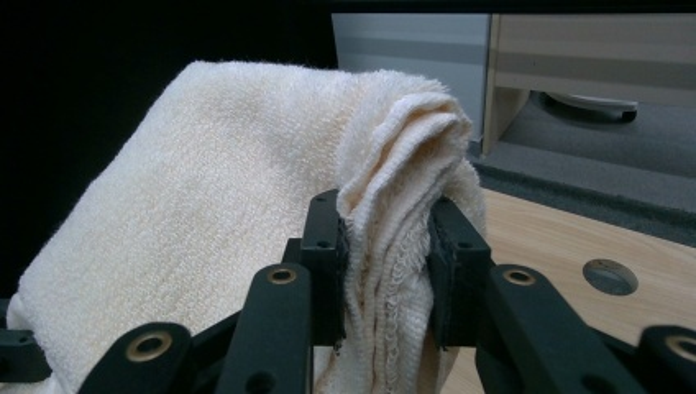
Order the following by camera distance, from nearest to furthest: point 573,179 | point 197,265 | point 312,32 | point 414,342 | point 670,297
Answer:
point 414,342, point 197,265, point 670,297, point 312,32, point 573,179

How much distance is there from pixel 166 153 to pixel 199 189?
0.093ft

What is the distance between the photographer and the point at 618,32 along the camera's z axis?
1025 mm

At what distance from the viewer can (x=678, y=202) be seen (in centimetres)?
114.9

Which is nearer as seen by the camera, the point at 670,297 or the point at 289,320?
the point at 289,320

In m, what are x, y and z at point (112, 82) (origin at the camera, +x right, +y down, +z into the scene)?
(-0.544, -0.268, 0.822)

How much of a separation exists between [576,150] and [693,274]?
1.248 metres

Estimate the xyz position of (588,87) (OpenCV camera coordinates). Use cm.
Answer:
(79.4, -36.1, 115.8)

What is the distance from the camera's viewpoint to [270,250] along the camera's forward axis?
0.412 feet

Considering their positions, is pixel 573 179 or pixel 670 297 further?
pixel 573 179

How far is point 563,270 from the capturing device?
0.398m

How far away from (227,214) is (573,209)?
1.361 m

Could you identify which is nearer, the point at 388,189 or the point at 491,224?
the point at 388,189

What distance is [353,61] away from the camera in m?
1.614

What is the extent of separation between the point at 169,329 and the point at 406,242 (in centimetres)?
5.4

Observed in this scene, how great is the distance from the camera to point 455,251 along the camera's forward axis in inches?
2.94

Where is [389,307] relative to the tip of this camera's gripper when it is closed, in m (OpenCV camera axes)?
(0.001, 0.018, -0.027)

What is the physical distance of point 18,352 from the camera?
138mm

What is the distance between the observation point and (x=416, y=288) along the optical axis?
86mm

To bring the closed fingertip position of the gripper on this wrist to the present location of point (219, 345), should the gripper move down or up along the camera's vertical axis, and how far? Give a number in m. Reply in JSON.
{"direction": "down", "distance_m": 0.019}

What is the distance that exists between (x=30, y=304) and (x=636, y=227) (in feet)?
4.704

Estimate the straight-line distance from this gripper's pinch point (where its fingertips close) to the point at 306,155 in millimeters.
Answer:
38

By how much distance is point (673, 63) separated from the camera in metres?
0.988

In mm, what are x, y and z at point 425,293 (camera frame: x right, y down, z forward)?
(19, 23, 86)

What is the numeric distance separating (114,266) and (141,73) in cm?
90.0

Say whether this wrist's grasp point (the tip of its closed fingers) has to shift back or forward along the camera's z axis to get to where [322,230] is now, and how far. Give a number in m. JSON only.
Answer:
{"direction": "back", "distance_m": 0.030}

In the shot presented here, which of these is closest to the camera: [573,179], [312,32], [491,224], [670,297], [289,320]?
[289,320]
